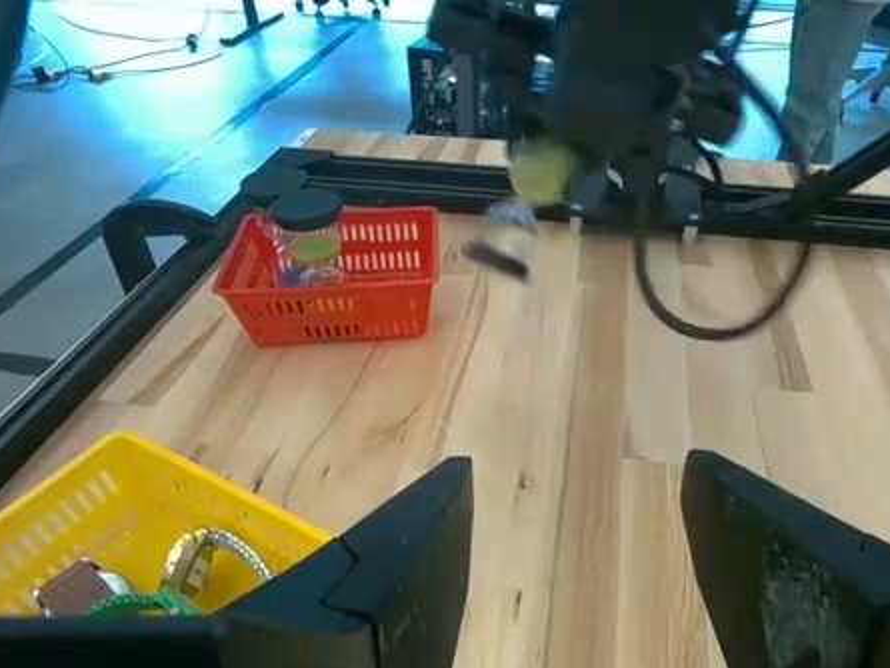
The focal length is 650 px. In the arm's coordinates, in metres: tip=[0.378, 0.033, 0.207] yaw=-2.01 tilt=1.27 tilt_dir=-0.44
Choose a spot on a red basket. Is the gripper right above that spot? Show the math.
Red basket: pixel (333, 281)
Where the gripper would land: below the image
Error right in the image ≈ -0.149 m
Error up in the image ≈ 0.326 m
Image right, in the arm's axes = (cos(yaw), sin(yaw)) = (cos(-2.01), sin(-2.01)) = (-0.425, -0.905)
Image up, in the arm's axes = (-sin(yaw), cos(yaw)) = (0.905, -0.425)
Move = error right · image right + error up · image up = -0.149 · (-0.425, -0.905) + 0.326 · (0.905, -0.425) = (0.358, -0.004) m
Target = tip + move = (0.378, 0.033) + (0.358, -0.004) = (0.736, 0.029) m
Distance to move = √(0.358² + (-0.004)²) = 0.358 m
Lined up (within 0.02 m)? 0.358 ≥ 0.02, so no
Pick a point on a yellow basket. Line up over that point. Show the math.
Yellow basket: pixel (63, 537)
Where the gripper would land: below the image
Error right in the image ≈ -0.239 m
Error up in the image ≈ 0.123 m
Image right, in the arm's axes = (cos(yaw), sin(yaw)) = (cos(-2.01), sin(-2.01)) = (-0.425, -0.905)
Image up, in the arm's axes = (-sin(yaw), cos(yaw)) = (0.905, -0.425)
Move = error right · image right + error up · image up = -0.239 · (-0.425, -0.905) + 0.123 · (0.905, -0.425) = (0.213, 0.164) m
Target = tip + move = (0.378, 0.033) + (0.213, 0.164) = (0.591, 0.197) m
Distance to move = √(0.213² + 0.164²) = 0.269 m
Lined up to begin with (within 0.02 m)? 0.269 ≥ 0.02, so no
